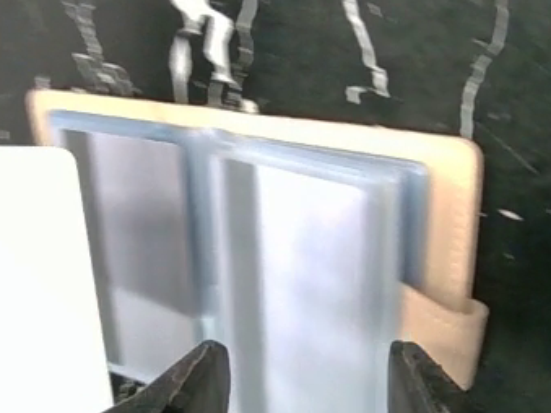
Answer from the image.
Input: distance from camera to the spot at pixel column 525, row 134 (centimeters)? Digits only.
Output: 15.8
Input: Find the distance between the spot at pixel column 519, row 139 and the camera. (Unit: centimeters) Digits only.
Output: 15.9
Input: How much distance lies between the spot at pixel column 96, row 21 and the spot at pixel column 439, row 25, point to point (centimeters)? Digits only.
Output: 11.6
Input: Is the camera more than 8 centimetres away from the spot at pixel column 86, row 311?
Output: yep
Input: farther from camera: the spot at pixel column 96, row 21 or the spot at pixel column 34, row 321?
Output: spot at pixel column 96, row 21
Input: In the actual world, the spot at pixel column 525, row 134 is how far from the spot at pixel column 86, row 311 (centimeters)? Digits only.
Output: 11.2
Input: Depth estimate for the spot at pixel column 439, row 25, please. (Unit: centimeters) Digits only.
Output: 16.4
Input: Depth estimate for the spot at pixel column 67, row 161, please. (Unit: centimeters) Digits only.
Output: 16.3
